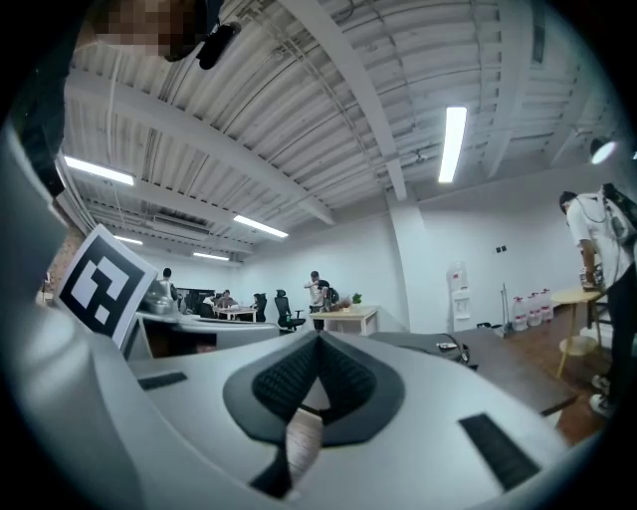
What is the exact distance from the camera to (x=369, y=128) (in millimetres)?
1627

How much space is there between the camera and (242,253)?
6.057m

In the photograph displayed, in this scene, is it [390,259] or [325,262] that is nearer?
[390,259]

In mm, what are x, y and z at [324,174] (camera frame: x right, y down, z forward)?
(122, -1389, 2482)

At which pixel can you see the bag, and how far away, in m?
(419,343), 0.543 m

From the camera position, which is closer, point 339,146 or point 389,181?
point 339,146

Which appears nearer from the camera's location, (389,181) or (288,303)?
(389,181)

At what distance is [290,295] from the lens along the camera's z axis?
4.189m

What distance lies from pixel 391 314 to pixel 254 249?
5.078 metres

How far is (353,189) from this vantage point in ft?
9.629

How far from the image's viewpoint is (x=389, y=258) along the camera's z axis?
288.8 centimetres

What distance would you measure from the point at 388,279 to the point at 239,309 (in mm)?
3747

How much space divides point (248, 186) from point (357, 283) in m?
2.979

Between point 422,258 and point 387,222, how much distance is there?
1.063m

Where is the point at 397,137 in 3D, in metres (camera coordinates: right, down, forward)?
(1.155, -1.673, 1.710)

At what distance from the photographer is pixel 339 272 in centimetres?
346.5

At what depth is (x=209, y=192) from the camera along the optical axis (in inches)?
97.97

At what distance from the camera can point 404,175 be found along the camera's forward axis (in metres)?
2.510
